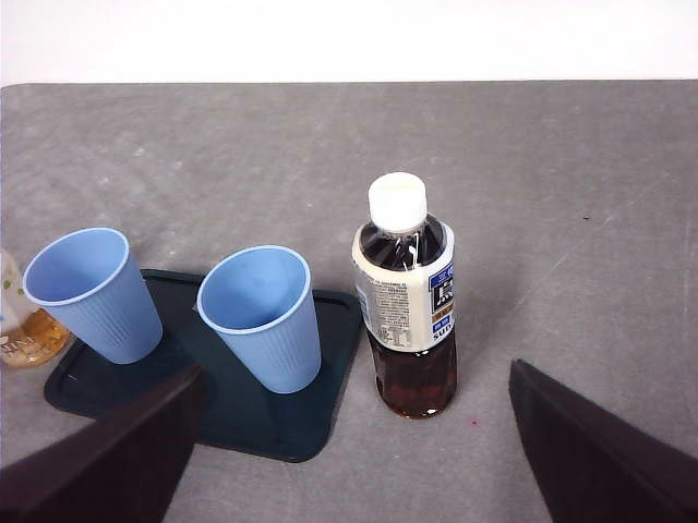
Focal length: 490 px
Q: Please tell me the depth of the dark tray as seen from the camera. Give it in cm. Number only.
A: 39.7
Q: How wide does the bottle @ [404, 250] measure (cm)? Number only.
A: 5.6
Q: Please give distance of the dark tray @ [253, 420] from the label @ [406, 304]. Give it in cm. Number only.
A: 19.1
